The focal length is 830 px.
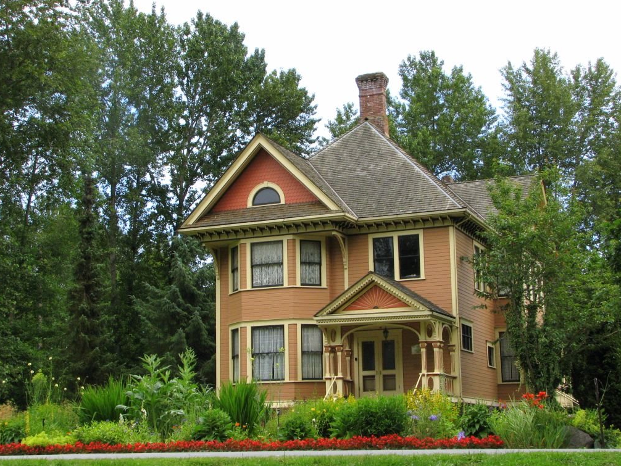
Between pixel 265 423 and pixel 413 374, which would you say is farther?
pixel 413 374

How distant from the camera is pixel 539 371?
2396 centimetres

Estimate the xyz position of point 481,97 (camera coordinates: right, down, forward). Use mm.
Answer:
(10439, -8306, 50789)

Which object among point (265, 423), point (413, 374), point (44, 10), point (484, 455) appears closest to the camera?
point (484, 455)

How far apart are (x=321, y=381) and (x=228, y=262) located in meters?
5.37

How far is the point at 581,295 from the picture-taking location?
24.6 meters

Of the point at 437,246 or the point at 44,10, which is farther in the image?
the point at 44,10

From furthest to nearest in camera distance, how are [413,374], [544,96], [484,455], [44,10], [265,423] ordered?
[544,96] > [44,10] > [413,374] > [265,423] > [484,455]

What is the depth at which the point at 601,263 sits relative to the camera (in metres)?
21.2

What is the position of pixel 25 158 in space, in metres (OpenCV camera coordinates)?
(-12.07, -3.13, 35.07)

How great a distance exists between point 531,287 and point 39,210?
973 inches

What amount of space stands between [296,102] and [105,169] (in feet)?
37.3

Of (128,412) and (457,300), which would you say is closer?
(128,412)

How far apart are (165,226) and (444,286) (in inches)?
962

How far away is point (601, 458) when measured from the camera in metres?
12.0

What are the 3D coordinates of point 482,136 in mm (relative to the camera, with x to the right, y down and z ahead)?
(10158, -5690, 49065)

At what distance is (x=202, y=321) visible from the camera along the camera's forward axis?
36.6 meters

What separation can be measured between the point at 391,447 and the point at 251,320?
41.7 feet

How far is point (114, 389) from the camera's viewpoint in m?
18.4

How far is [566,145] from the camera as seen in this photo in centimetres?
4773

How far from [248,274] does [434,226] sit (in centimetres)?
616

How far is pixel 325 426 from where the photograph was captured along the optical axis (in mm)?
16822

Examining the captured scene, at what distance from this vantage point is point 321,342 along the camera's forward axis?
86.3 feet
